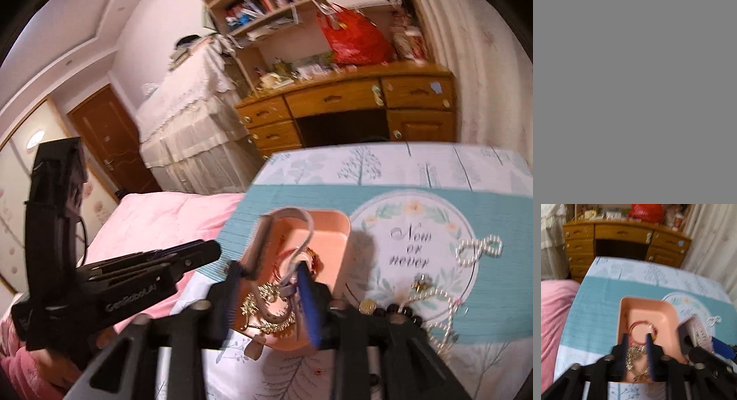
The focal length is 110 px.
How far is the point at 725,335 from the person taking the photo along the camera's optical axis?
0.279 m

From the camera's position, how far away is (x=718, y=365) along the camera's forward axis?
2.77 inches

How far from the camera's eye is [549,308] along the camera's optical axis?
0.357 meters

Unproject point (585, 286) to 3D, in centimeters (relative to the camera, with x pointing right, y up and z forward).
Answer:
(-16.0, 4.8, 29.9)

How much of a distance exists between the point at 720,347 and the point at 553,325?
51.3 centimetres

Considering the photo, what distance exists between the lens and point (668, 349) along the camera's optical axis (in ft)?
0.732

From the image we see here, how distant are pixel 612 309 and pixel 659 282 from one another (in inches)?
7.47

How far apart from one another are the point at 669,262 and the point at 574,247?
936mm

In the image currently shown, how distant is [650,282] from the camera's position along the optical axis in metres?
0.360

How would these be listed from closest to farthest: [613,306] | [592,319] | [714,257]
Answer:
[592,319] → [613,306] → [714,257]

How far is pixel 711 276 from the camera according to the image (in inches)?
24.55

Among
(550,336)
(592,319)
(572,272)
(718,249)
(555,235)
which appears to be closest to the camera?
(592,319)

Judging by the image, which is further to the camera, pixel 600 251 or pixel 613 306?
pixel 600 251

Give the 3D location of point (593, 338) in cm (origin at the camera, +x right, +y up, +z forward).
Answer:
(-9.8, -7.6, 21.3)

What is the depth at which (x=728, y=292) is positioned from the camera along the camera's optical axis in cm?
47.8

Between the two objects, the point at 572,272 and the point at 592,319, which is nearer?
the point at 592,319

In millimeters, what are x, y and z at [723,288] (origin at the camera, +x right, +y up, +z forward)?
(469, 86, 478)

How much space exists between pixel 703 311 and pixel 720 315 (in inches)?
3.80

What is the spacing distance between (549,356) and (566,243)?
100.2 cm

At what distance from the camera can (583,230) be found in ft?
2.373

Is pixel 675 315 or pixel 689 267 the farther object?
pixel 689 267

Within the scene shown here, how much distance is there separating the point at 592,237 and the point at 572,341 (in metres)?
0.925

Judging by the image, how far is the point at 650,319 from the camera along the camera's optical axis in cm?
26.7
